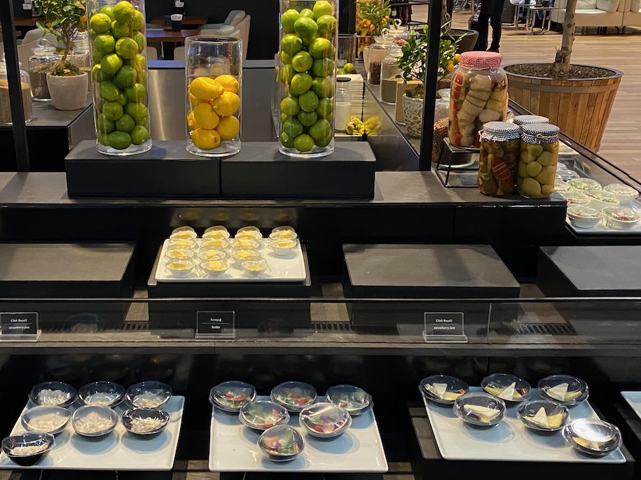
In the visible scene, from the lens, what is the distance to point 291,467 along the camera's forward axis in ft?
5.35

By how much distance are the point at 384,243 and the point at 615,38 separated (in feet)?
42.5

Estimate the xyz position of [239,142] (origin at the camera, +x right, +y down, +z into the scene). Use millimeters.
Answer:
(-232, -280, 2158)

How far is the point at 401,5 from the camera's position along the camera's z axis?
10.0 m

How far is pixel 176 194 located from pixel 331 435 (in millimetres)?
798

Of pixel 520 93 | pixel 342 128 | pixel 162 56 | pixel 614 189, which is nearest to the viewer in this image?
pixel 614 189

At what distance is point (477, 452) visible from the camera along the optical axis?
1.67 metres

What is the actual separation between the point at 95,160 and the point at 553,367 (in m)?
1.29

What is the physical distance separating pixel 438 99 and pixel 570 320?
120 centimetres

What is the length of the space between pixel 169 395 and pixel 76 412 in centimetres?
22

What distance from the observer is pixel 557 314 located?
1870mm

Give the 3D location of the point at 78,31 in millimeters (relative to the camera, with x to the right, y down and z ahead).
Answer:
(-1015, -880, 3087)

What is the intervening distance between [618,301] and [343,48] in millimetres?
2322

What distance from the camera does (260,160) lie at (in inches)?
80.6

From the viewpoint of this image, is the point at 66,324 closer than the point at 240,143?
Yes

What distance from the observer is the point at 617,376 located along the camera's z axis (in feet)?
6.22

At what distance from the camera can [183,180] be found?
6.79ft

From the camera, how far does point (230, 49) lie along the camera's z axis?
2046mm

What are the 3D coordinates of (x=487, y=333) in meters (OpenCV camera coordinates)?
(0.38, 0.21, 1.80)

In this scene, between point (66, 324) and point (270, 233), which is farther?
point (270, 233)

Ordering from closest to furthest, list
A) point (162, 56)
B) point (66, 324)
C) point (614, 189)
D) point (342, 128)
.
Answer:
point (66, 324) < point (614, 189) < point (342, 128) < point (162, 56)

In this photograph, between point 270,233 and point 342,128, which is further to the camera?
point 342,128

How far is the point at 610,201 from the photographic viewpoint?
94.8 inches
